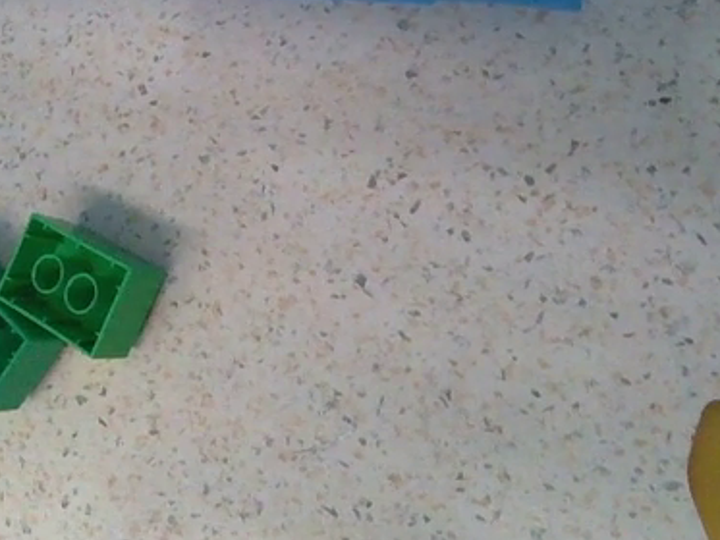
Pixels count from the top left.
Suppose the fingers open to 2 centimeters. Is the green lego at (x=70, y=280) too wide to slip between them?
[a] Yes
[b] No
a
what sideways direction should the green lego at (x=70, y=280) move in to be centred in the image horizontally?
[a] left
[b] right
b
